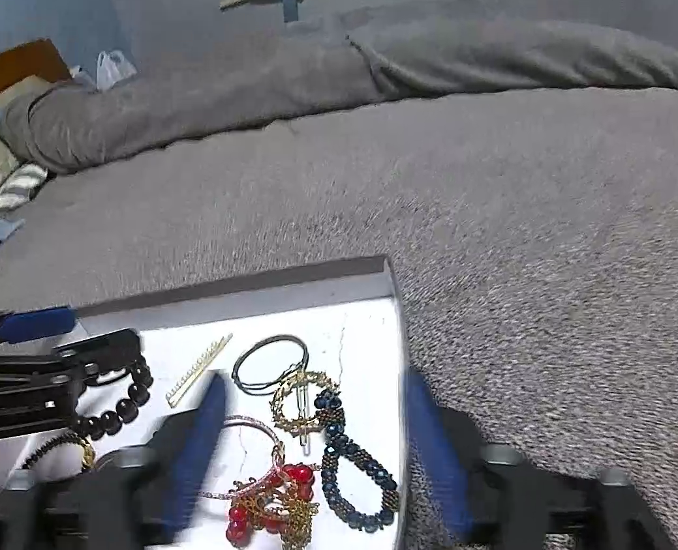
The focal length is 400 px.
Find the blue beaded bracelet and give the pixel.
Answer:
(357, 480)

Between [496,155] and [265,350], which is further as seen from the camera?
[496,155]

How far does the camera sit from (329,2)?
1818mm

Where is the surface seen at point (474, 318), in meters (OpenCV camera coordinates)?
(0.083, 0.026, 0.236)

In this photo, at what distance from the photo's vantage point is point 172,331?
29.9cm

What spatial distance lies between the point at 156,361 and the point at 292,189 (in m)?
0.257

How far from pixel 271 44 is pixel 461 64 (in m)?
0.670

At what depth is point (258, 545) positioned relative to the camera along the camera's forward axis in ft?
0.499

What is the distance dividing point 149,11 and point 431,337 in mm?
2553

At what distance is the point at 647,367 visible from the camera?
0.169 m

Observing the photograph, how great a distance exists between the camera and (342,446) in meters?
0.183

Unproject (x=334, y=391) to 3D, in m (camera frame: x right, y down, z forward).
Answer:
(-0.002, 0.064, 0.216)

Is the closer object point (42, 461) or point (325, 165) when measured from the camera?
point (42, 461)

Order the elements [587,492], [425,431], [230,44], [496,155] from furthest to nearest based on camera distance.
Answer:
[230,44]
[496,155]
[425,431]
[587,492]

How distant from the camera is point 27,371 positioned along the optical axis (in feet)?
0.430

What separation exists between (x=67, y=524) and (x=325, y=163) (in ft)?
1.566

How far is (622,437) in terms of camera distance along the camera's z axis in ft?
0.477

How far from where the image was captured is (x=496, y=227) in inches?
12.05
